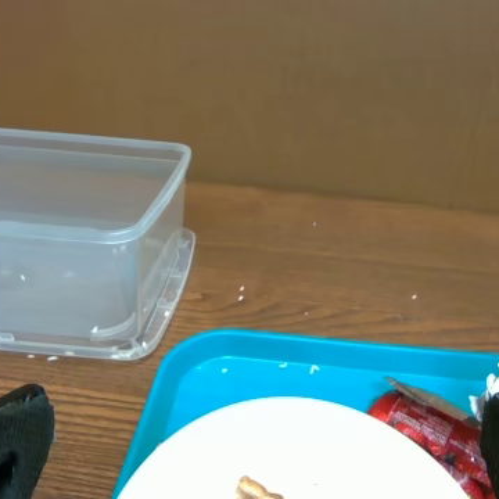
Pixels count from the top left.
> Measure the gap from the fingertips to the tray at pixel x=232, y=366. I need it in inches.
About 9.5 inches from the tray at pixel x=232, y=366.
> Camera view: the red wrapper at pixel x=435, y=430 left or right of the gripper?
That's right.
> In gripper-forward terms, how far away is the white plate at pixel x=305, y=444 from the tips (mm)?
Approx. 114 millimetres.
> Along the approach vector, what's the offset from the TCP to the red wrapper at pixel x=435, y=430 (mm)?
About 129 millimetres, forward only.
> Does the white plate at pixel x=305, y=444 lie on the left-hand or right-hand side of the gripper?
Pretty sure it's right.
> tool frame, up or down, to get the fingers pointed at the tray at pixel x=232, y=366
To aim directly at the tray at pixel x=232, y=366, the end effector must shift, in its own frame, down.
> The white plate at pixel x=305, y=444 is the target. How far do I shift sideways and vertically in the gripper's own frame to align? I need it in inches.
Shift 0.9 inches to the right and 5.7 inches down.
